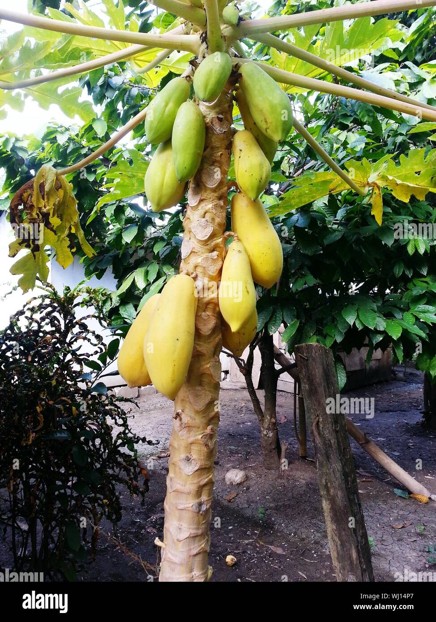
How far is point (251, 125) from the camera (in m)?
1.115
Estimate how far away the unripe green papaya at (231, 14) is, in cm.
102.5
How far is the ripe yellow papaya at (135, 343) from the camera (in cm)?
106.0
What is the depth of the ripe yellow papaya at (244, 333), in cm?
105.9
